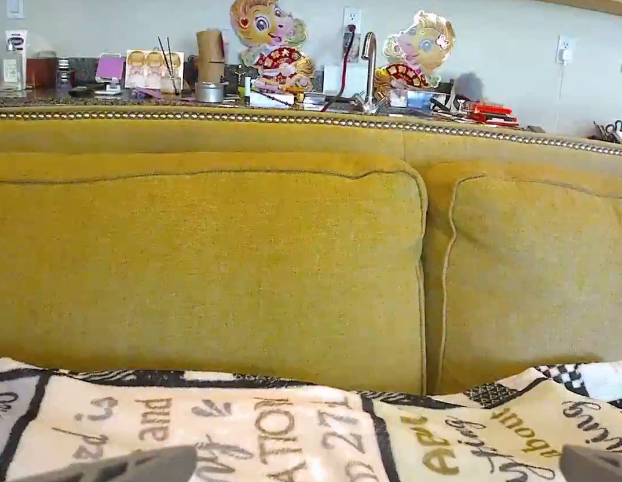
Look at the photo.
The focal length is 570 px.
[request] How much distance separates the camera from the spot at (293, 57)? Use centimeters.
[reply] 217.9 cm.
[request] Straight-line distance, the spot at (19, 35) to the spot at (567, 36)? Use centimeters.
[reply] 204.8 cm.
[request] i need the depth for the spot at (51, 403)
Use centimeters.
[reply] 47.1 cm.
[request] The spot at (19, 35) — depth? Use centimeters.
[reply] 185.0 cm.
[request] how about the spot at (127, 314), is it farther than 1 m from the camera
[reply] No.
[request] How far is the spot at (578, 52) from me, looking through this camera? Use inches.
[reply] 88.7 in.
